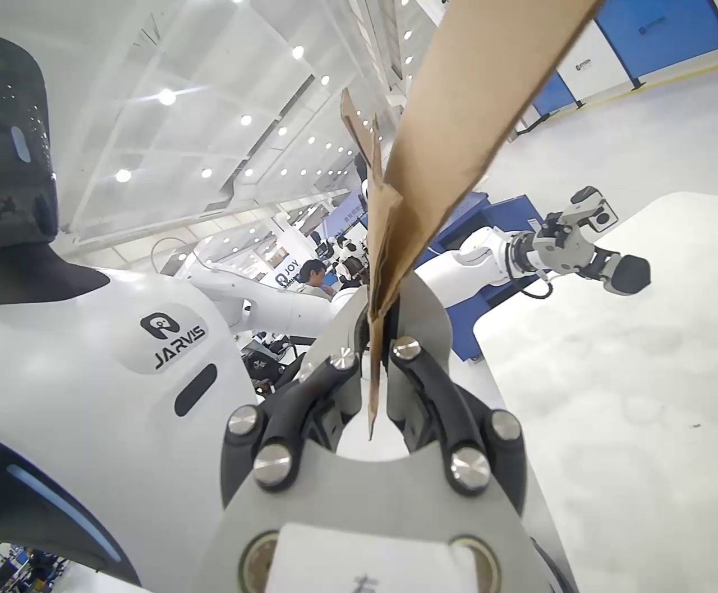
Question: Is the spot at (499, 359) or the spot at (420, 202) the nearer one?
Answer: the spot at (420, 202)

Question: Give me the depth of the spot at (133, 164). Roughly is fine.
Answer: 361 cm

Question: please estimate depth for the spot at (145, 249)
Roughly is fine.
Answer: 458 cm

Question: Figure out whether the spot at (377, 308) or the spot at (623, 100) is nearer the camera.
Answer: the spot at (377, 308)

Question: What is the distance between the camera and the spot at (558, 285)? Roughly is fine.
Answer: 66 cm

